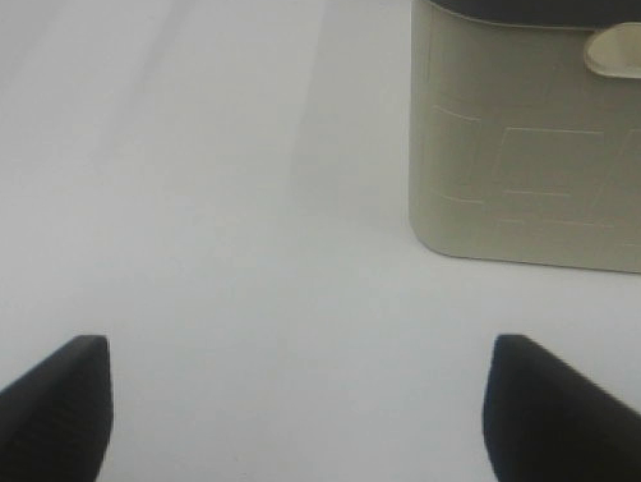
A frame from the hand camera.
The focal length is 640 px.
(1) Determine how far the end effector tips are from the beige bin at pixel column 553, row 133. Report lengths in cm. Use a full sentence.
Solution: The straight-line distance between the gripper tips and the beige bin at pixel column 553, row 133 is 25.0 cm.
